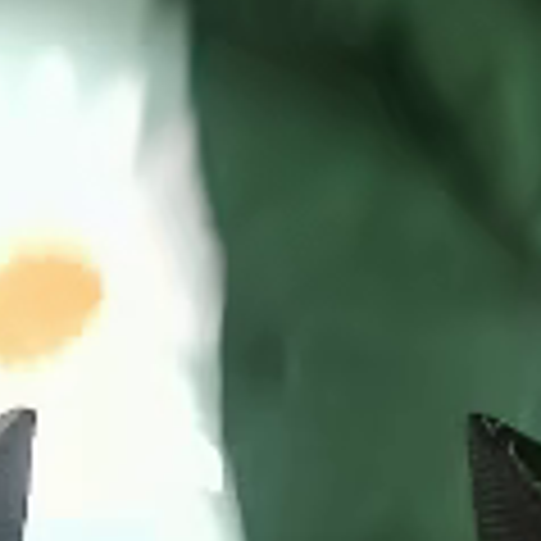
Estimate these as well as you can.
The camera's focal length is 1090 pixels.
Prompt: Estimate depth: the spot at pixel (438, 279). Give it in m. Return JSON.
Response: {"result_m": 0.350}

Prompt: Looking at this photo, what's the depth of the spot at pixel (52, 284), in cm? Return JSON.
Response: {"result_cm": 26.4}

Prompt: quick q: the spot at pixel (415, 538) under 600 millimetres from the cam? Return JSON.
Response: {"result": true}

